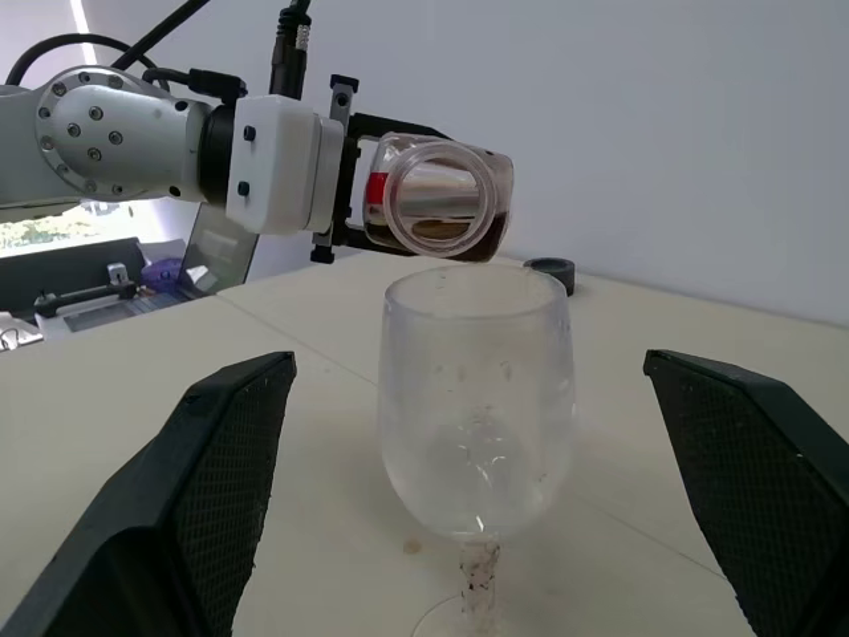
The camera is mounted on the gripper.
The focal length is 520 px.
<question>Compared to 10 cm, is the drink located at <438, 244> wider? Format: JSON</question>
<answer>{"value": false}</answer>
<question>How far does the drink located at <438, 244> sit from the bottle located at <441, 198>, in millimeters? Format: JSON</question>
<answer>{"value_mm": 17}</answer>
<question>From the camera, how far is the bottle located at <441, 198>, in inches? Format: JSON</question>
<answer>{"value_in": 7.4}</answer>
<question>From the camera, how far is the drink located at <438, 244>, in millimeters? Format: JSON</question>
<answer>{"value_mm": 195}</answer>
